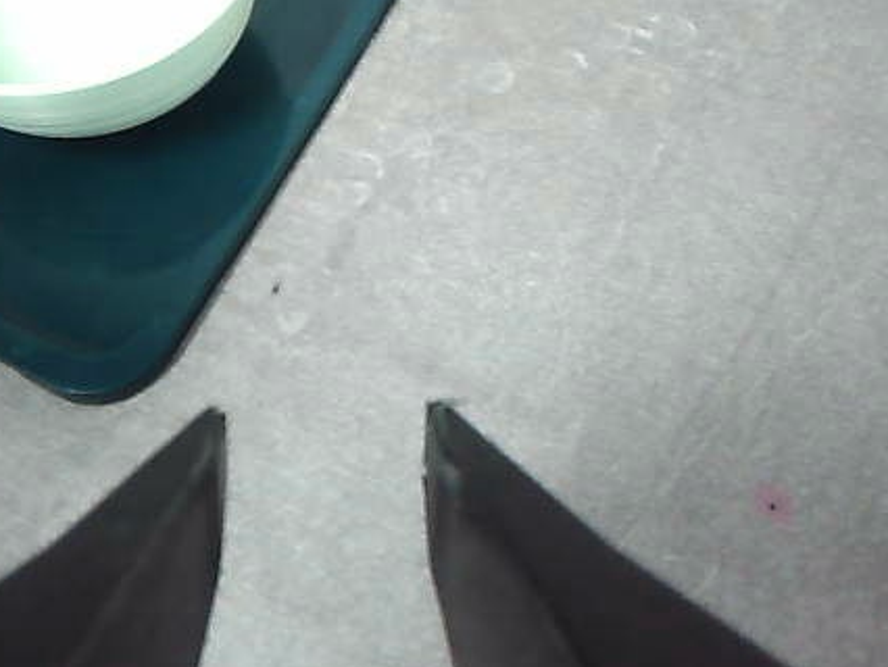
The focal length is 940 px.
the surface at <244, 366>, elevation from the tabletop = 0.0 in
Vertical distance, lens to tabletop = 10.9 in
